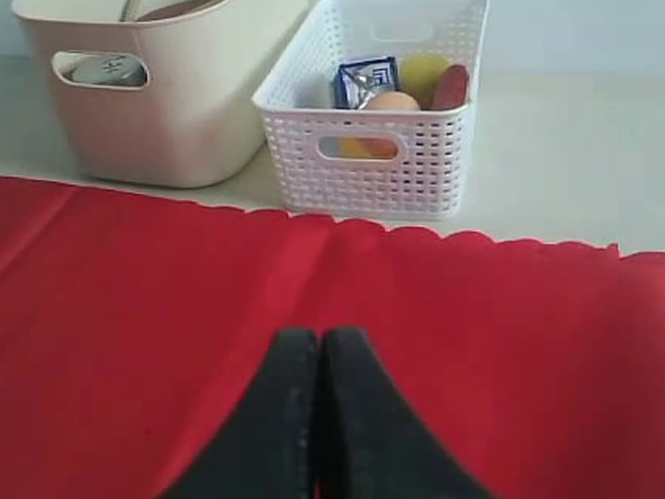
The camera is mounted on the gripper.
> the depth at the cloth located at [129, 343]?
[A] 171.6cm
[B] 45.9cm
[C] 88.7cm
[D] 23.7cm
[B] 45.9cm
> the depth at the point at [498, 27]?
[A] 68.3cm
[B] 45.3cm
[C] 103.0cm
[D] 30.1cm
[A] 68.3cm
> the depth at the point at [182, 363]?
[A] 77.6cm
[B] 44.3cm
[B] 44.3cm
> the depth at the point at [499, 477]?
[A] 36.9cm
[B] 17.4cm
[A] 36.9cm
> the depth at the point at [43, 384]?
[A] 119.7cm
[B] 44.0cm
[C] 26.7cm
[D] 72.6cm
[B] 44.0cm
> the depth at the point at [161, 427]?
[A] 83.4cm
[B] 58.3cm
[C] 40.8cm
[C] 40.8cm
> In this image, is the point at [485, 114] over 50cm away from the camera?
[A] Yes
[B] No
[A] Yes
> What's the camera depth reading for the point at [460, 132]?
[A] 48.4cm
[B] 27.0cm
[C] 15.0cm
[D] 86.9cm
[A] 48.4cm
